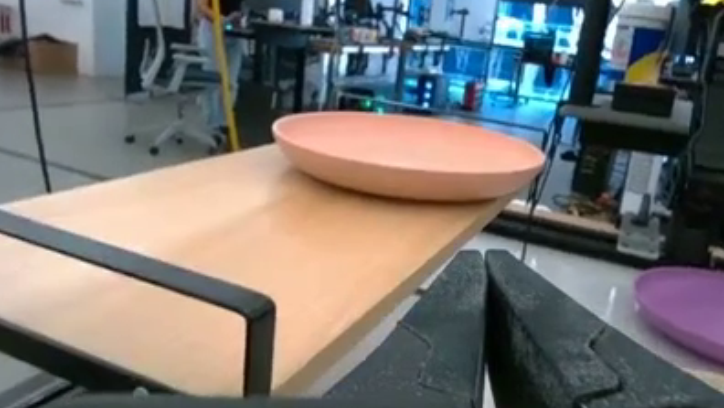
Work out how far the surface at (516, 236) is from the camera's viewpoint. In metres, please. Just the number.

0.784

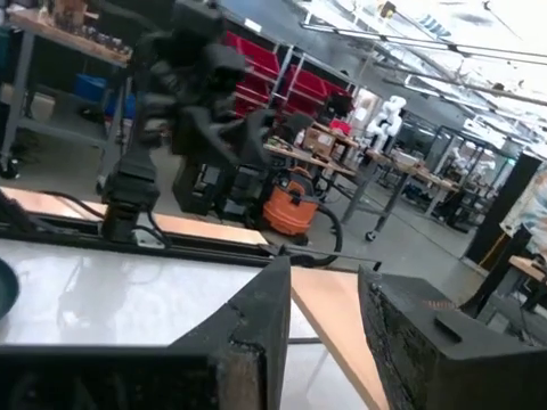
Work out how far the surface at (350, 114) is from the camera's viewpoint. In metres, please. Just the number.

4.542

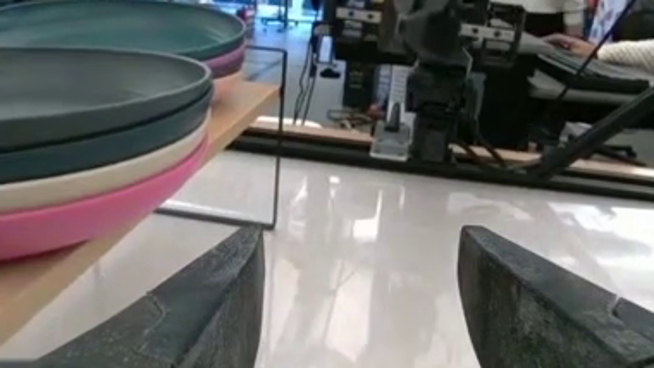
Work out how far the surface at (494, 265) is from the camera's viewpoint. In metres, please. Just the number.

0.088

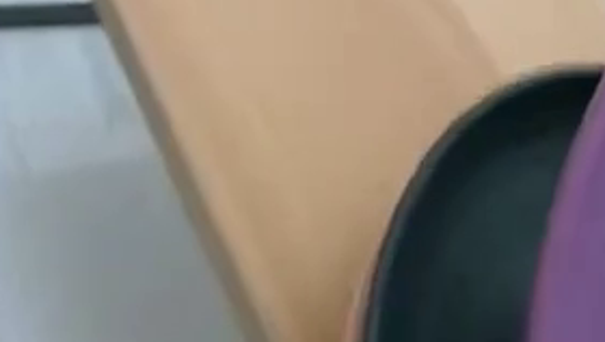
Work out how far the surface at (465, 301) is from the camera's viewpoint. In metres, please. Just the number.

0.135

